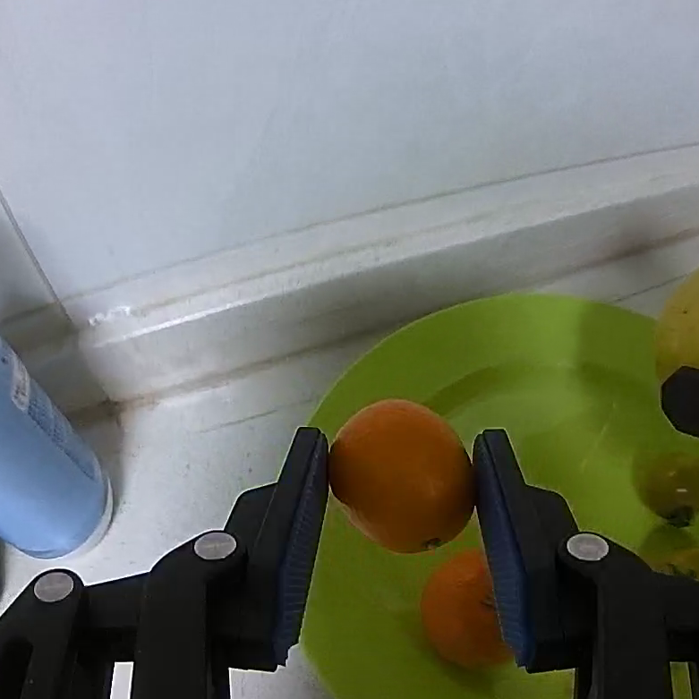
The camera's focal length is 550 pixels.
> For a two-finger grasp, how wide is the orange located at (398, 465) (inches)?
1.1 inches
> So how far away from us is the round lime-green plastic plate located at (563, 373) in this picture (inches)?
9.8 inches
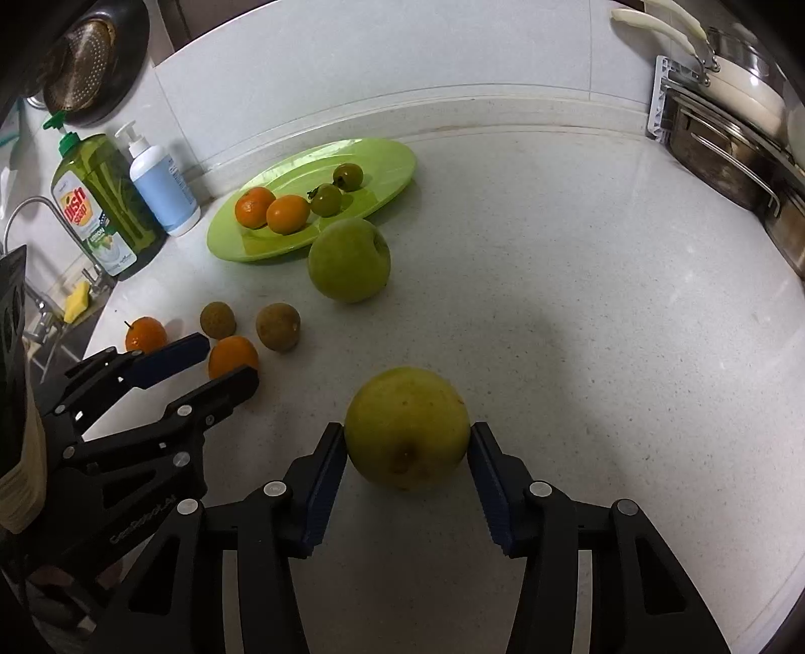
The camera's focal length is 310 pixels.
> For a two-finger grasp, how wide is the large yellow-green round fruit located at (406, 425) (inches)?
1.7 inches
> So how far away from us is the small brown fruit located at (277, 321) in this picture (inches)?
6.3 inches
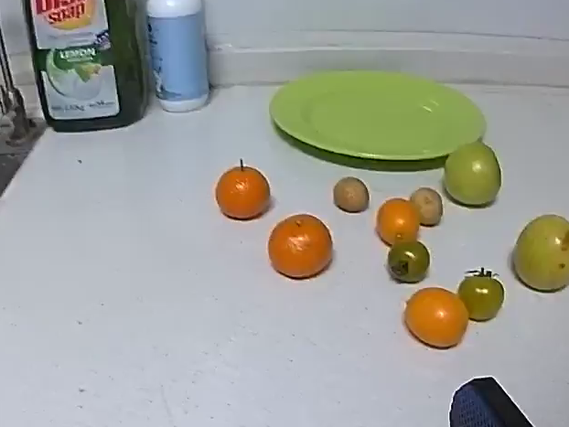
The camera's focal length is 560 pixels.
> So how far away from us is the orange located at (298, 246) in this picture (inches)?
13.8 inches
